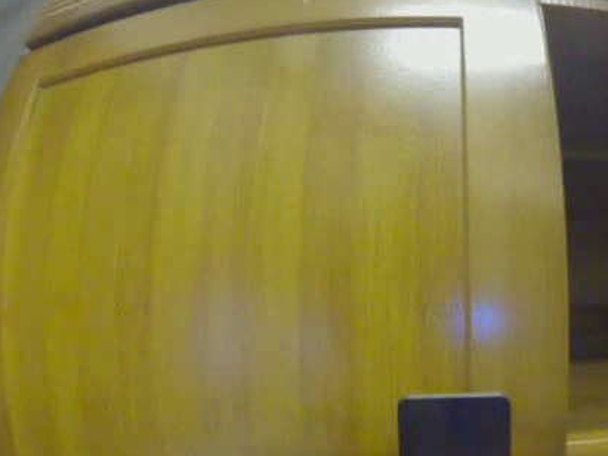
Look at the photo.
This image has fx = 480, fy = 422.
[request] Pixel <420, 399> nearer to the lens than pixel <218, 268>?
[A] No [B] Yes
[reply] B
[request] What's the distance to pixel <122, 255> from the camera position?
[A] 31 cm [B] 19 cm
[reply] B
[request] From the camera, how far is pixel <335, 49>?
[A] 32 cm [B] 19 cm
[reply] B
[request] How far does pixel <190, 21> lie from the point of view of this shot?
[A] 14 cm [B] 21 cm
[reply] B
